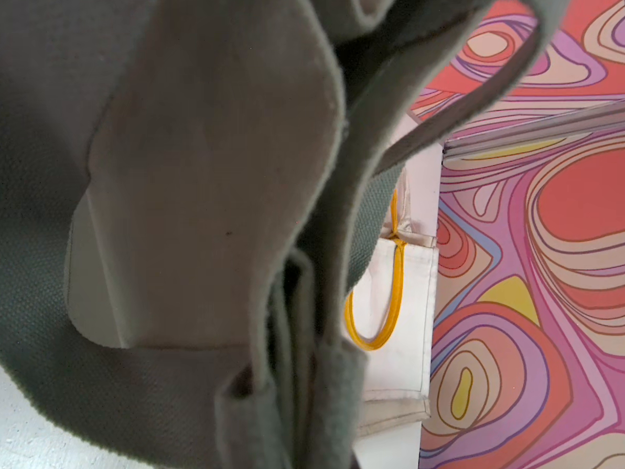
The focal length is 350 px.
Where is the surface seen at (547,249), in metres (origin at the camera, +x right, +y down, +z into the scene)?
(0.456, 0.025, 0.737)

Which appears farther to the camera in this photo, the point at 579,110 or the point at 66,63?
the point at 579,110

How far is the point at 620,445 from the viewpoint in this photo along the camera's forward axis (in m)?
0.604

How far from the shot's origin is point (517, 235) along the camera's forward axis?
0.782m

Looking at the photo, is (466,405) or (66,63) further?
(466,405)

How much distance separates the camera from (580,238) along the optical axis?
2.318 feet

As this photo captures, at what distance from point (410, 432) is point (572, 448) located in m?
0.251

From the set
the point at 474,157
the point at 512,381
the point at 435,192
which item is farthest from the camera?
the point at 474,157

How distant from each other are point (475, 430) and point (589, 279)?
33.8 cm

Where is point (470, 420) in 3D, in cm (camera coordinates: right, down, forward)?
(30.6, 34.0, 75.2)

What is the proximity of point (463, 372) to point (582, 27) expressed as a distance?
2.029ft

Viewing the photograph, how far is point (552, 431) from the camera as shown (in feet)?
2.170

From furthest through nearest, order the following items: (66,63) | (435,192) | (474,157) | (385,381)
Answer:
(474,157)
(435,192)
(385,381)
(66,63)

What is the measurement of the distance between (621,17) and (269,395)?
74.3 centimetres

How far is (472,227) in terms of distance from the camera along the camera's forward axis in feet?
2.805

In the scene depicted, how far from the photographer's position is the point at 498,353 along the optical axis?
29.47 inches

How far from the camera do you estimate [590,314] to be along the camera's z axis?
2.190 feet

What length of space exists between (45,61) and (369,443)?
2.236 ft

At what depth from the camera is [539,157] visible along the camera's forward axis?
2.610ft

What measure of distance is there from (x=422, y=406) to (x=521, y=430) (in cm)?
17.1

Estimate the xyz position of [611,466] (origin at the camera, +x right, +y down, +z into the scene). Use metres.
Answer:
(0.453, 0.329, 0.604)

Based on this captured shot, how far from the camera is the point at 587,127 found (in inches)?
28.98
